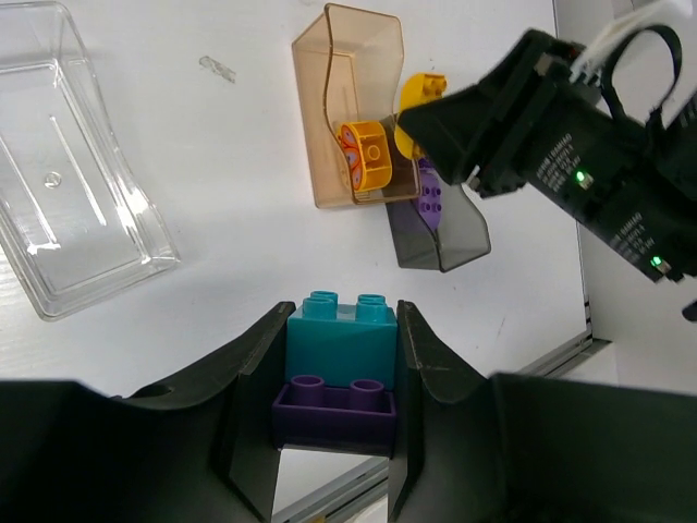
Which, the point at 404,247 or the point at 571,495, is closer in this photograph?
the point at 571,495

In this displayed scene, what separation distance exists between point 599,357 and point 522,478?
0.81 metres

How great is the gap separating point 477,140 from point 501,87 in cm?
3.2

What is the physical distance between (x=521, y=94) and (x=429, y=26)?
304mm

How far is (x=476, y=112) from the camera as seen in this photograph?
27.3cm

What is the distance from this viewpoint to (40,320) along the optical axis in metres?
0.28

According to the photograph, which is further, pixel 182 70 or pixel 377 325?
pixel 182 70

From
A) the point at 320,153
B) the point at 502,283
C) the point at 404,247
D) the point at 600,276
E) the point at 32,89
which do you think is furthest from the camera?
the point at 600,276

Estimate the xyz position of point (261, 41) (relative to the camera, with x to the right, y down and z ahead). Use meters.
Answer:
(-0.075, -0.193, 0.367)

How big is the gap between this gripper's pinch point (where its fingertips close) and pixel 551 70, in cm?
18.3

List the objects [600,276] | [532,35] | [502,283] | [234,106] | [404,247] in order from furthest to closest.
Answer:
[600,276]
[502,283]
[404,247]
[234,106]
[532,35]

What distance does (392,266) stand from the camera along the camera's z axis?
454 millimetres

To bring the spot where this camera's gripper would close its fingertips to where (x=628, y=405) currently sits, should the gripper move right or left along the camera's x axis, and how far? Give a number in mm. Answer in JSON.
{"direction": "right", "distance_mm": 28}

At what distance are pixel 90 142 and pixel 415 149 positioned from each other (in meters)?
0.24

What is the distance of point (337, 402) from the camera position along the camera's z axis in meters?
0.11

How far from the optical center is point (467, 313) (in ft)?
1.73

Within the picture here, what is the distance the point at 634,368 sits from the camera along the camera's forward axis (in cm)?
72.8

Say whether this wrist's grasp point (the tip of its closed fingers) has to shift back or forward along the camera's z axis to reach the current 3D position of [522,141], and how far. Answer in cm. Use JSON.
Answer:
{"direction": "forward", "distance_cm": 10.1}

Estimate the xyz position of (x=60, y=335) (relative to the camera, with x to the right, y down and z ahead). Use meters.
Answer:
(-0.193, 0.047, 0.283)

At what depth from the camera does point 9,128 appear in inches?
10.54

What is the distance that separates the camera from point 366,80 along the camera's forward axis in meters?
0.42

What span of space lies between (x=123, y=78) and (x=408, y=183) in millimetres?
244

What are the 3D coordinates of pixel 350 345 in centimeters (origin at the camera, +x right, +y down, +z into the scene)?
(0.0, 2.3, 12.2)

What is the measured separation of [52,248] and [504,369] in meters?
0.52

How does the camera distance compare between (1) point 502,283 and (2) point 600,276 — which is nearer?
(1) point 502,283

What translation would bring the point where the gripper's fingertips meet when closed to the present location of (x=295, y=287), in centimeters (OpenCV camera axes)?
(-4.2, 0.3, 23.8)

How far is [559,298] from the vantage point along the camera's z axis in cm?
65.6
